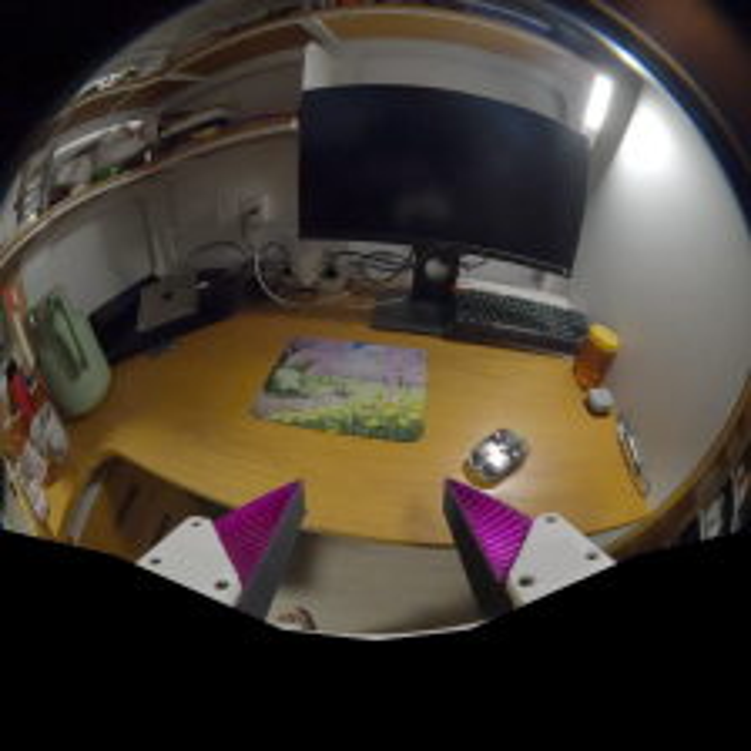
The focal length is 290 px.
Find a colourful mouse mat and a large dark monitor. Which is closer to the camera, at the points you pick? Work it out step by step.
Colourful mouse mat: pixel (347, 387), depth ≈ 47.6 cm
Large dark monitor: pixel (440, 176), depth ≈ 41.7 cm
Comparison: 41.7 < 47.6
Answer: large dark monitor
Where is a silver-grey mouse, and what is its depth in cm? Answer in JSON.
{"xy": [497, 450], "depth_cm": 35.6}
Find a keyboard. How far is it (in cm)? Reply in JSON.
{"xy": [504, 323], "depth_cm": 56.2}
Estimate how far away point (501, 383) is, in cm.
49.9
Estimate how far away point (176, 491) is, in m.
0.597
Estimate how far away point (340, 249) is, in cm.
74.0
